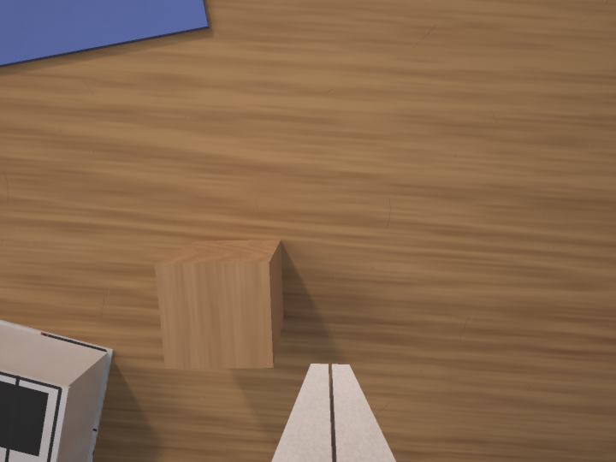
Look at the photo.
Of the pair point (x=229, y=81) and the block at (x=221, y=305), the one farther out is point (x=229, y=81).
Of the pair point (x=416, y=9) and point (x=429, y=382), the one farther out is point (x=429, y=382).
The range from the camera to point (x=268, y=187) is 13.4 cm.
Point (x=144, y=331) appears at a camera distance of 14.6 cm.
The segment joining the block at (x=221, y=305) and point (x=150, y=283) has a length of 5.7 cm.
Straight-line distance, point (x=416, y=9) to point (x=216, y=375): 17.7 cm.
